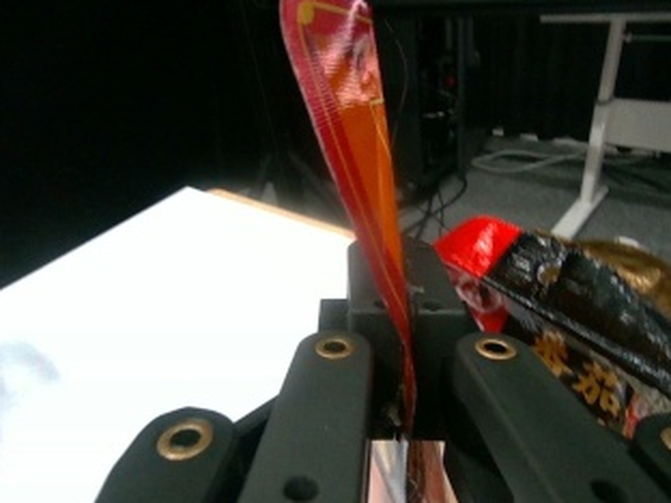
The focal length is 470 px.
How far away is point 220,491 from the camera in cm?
5.1

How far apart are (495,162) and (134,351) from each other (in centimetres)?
189.3

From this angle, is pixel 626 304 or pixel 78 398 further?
pixel 78 398

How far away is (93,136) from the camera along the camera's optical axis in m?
1.322

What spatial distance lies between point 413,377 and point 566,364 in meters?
0.163

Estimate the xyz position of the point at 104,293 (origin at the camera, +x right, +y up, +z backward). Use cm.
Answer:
(-29.3, -5.3, -59.4)

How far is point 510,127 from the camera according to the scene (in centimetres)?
220.4

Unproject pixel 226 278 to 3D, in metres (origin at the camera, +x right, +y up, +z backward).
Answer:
(-0.134, -0.033, -0.581)

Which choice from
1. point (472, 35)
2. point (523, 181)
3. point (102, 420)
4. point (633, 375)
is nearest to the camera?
point (633, 375)

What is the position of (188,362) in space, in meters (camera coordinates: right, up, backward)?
(-0.149, -0.112, -0.474)

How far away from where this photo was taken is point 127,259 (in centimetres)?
65.3

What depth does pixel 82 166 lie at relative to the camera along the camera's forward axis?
1317 millimetres

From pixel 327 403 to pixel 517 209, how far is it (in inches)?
71.92

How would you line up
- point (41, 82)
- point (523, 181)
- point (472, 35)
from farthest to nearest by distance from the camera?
point (523, 181) > point (472, 35) > point (41, 82)

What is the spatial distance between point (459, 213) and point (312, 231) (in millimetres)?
1247

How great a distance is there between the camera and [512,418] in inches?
2.28

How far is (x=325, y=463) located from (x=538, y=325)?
0.598 ft

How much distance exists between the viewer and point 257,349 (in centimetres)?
47.5

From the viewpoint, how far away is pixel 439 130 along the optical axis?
188.2cm

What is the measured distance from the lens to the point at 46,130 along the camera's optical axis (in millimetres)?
1216

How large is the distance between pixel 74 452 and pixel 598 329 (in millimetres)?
423

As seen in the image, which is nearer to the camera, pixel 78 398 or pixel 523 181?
pixel 78 398

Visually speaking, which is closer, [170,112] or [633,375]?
[633,375]
